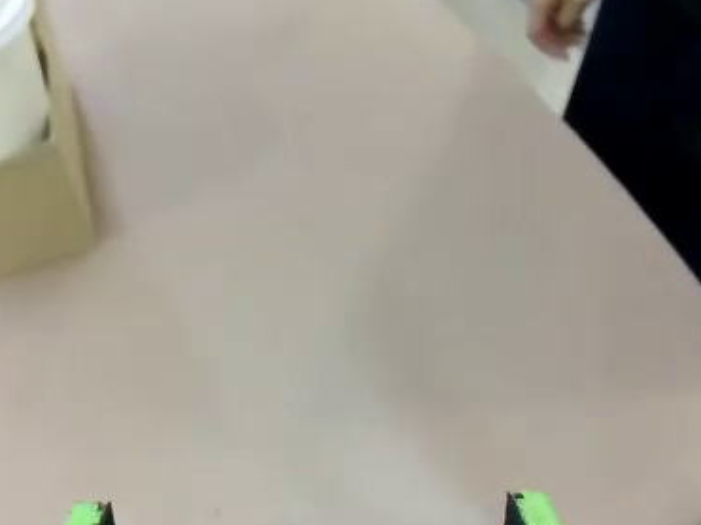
- Give me the range from the camera to the spot at (339,53).
a: 769 mm b: 528 mm
- b
- Quick sanity check: the carrier at (21,204) more than 840 mm out from the camera?
a: Yes b: No
- b
- How far from the camera would you say the spot at (579,231) is?
a: 430 mm b: 864 mm c: 214 mm
- a
